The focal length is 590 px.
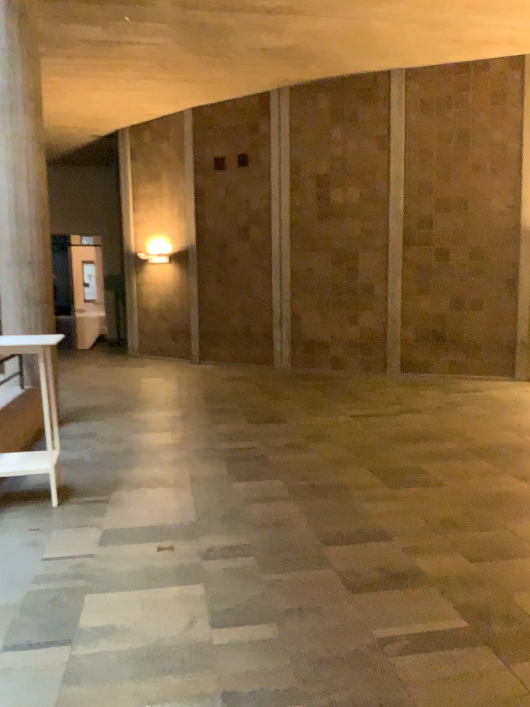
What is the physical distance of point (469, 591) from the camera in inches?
116

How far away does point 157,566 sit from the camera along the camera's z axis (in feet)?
10.7

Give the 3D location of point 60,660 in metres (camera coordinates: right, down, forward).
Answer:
(-0.85, 1.31, 2.46)

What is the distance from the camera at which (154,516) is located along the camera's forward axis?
3.92 metres

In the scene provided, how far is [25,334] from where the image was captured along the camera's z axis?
433cm

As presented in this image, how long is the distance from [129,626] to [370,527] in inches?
65.2

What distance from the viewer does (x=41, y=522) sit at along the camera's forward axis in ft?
12.6

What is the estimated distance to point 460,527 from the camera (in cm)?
371

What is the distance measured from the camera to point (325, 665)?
240 cm

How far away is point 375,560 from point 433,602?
479mm

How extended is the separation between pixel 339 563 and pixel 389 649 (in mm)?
773

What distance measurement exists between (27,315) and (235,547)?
2274 millimetres

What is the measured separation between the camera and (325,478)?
4.66 meters

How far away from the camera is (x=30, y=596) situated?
2965 mm

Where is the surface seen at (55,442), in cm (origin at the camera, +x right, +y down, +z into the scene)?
(-156, 72, 441)

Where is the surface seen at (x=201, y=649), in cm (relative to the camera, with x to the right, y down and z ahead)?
(-27, 130, 253)
